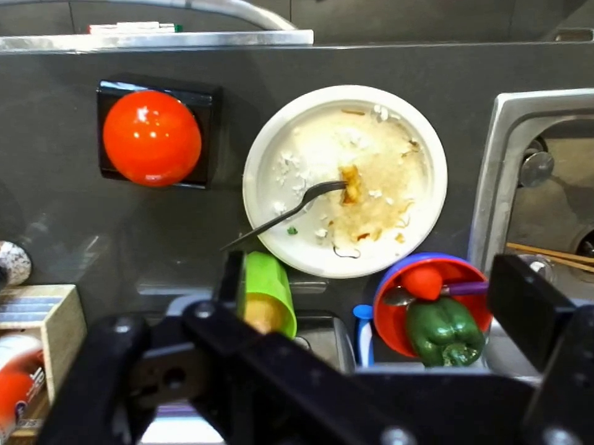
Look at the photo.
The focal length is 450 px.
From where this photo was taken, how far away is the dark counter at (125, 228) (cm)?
Looks like 54 cm.
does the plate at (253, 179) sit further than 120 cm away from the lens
no
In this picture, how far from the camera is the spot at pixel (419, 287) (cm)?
Estimated at 52 cm.
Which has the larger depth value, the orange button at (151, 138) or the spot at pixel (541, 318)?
Probably the orange button at (151, 138).
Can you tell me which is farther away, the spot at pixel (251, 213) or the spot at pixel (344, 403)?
The spot at pixel (251, 213), I'd say.
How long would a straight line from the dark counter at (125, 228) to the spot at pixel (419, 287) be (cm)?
Straight line: 35 cm.
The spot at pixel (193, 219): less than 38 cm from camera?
no
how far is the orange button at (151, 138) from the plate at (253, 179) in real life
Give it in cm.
I'd say 13 cm.
